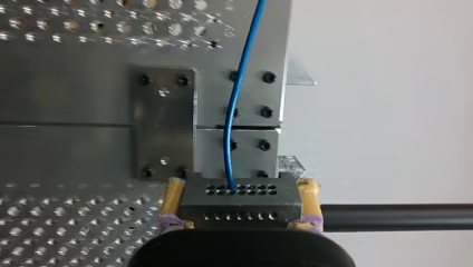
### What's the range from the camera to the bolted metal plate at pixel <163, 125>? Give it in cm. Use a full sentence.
The bolted metal plate at pixel <163, 125> is at a depth of 28.4 cm.

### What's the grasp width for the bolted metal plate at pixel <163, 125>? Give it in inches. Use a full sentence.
The width across the bolted metal plate at pixel <163, 125> works out to 2.1 in.

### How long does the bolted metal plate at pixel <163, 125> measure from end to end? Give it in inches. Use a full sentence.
In the real world, the longest dimension of the bolted metal plate at pixel <163, 125> is about 3.8 in.

